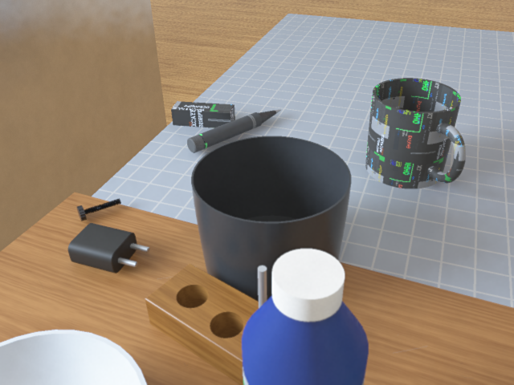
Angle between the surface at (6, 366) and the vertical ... 36°
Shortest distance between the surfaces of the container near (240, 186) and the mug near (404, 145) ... 10 cm
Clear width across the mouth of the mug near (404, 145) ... 8 cm
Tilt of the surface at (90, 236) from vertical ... 90°
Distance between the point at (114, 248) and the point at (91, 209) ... 8 cm
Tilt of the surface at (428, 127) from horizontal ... 90°
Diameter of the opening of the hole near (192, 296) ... 2 cm
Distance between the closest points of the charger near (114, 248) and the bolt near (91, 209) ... 3 cm
